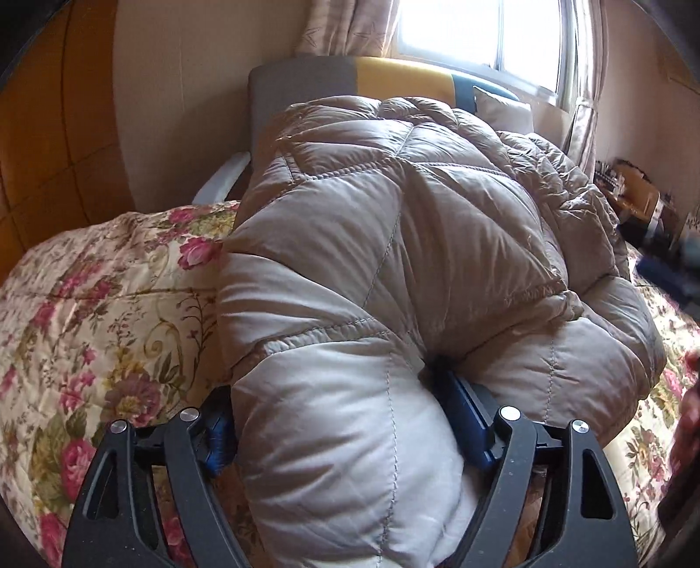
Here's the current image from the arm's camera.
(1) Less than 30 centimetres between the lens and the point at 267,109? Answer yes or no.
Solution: no
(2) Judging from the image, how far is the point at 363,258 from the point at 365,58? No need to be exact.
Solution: Approximately 106 centimetres.
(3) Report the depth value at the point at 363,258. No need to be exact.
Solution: That's 9 centimetres.
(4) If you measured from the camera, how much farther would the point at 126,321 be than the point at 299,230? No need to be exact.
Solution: 10 centimetres.
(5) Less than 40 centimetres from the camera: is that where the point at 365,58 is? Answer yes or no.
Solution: no
